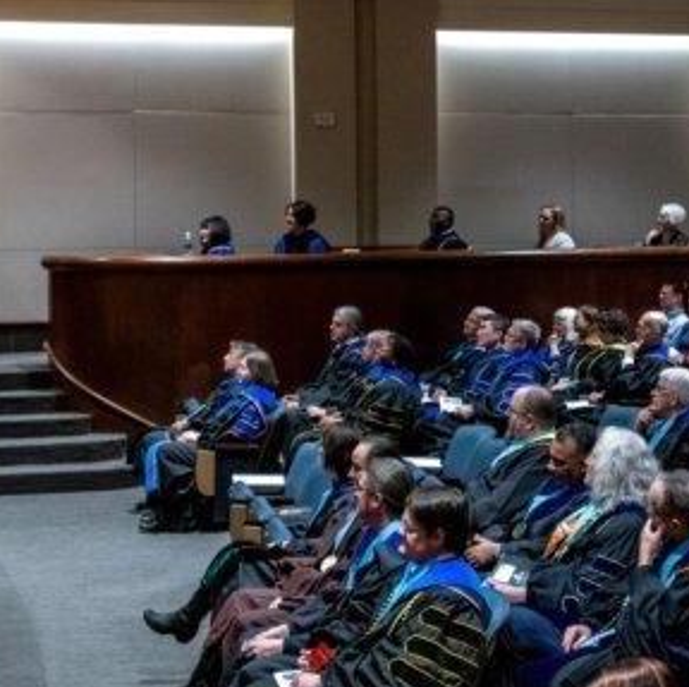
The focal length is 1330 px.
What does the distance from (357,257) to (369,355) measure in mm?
1375

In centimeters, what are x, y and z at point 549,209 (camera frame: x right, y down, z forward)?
(173, -114, 1129)

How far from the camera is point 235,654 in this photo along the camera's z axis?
428cm

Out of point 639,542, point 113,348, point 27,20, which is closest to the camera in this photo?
point 639,542

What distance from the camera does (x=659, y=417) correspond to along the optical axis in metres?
6.15

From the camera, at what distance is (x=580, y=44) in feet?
39.4

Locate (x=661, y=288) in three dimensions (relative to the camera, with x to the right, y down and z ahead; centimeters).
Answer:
(224, -40, 954)

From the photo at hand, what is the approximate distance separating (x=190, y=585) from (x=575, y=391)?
2.65 meters

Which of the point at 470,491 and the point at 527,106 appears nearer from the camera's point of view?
the point at 470,491

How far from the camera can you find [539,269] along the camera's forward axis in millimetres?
9326

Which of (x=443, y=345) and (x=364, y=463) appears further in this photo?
(x=443, y=345)

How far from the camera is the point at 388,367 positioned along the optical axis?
7.54 meters

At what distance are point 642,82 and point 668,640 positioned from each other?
9375 millimetres

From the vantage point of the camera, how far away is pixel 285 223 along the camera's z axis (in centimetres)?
1102

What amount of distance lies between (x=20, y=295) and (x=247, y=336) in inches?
116

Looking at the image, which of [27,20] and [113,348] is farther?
[27,20]

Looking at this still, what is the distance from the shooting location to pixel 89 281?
8.62 metres

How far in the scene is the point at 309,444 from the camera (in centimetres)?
607

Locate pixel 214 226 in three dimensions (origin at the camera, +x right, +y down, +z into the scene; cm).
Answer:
(-91, -82, 919)

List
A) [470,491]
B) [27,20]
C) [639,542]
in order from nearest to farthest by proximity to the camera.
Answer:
[639,542], [470,491], [27,20]

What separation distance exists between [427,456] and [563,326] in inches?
72.7

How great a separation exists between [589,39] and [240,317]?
16.8 ft

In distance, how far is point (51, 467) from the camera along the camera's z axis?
8.25m
